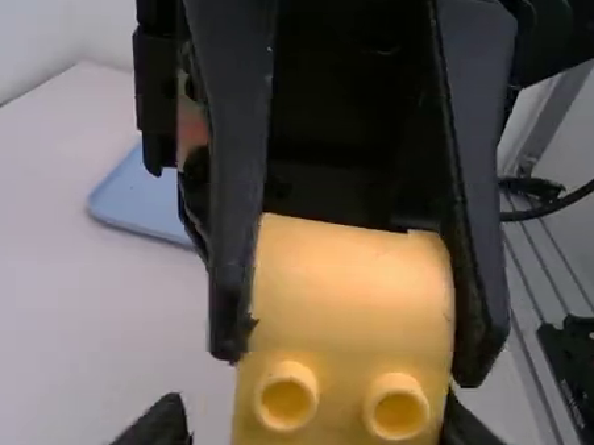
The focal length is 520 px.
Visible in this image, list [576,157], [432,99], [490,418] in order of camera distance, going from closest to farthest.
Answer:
1. [432,99]
2. [490,418]
3. [576,157]

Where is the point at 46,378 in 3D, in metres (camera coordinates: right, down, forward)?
(-0.184, 0.115, 0.374)

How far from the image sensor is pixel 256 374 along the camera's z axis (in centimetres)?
7.3

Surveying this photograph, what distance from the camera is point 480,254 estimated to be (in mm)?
75

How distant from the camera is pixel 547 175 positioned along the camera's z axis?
90.2cm

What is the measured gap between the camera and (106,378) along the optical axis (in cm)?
38.8

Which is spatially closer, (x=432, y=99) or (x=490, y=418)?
(x=432, y=99)

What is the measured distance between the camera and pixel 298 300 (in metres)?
0.073

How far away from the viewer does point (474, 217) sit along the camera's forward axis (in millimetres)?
78

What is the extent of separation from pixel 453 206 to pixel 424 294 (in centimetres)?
1.6

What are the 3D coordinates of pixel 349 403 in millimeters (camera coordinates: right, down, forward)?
(8, 26, 74)

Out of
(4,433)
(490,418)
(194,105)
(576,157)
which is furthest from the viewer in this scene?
(576,157)

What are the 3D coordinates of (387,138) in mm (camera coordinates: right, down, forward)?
(24, -22, 137)

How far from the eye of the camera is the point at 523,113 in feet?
2.850

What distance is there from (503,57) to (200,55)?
5.9cm

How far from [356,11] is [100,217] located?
479mm

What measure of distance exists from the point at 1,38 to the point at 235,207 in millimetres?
755

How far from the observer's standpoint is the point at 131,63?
913 mm

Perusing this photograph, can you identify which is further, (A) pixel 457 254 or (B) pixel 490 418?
(B) pixel 490 418

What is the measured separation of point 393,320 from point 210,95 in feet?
0.152

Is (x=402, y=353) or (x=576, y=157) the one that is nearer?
(x=402, y=353)

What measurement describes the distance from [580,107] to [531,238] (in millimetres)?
275

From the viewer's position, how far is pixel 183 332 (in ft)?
1.469
